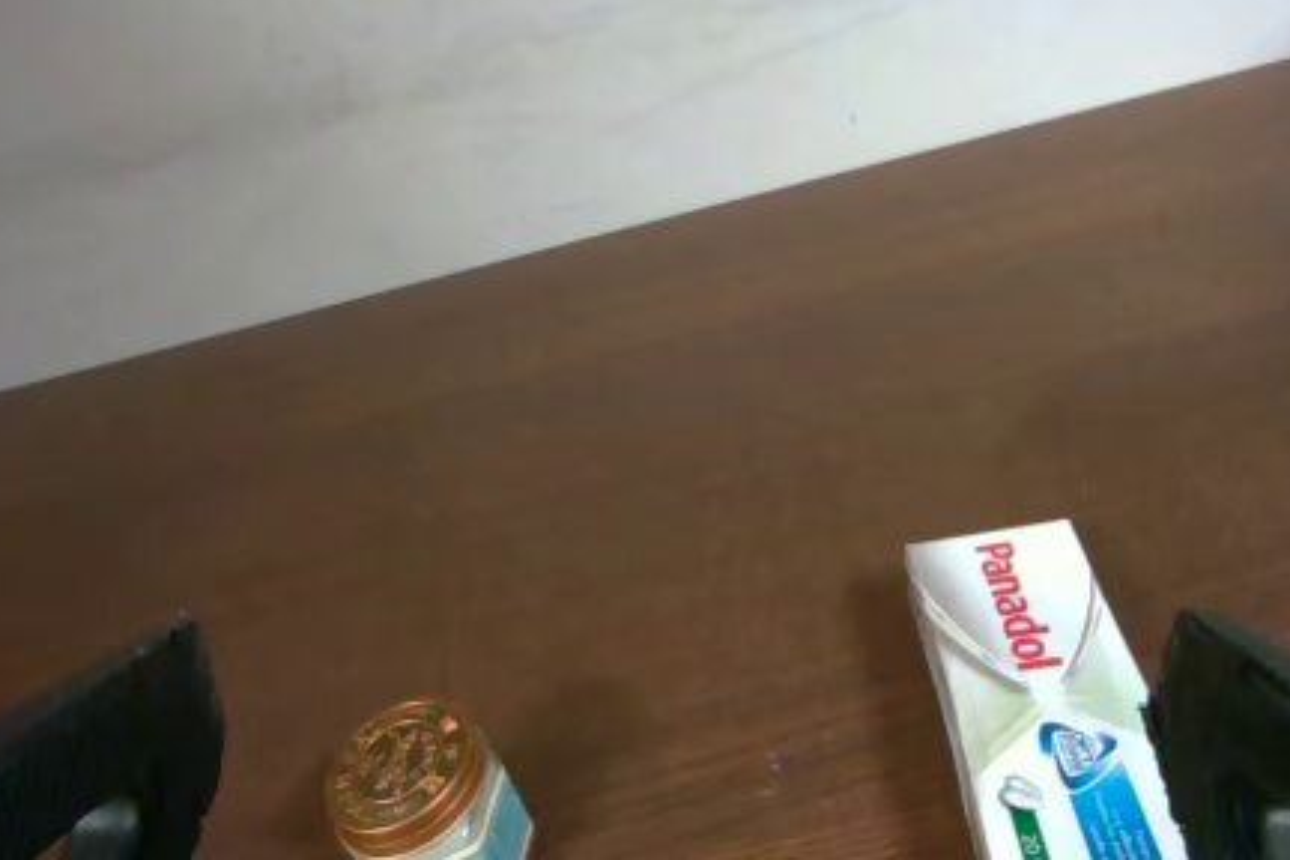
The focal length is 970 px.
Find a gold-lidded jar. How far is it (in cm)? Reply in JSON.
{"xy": [422, 786], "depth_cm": 23.4}
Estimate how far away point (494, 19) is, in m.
0.573
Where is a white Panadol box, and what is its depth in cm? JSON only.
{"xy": [1046, 712], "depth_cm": 23.9}
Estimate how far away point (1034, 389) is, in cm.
39.7
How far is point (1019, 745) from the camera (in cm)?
23.4
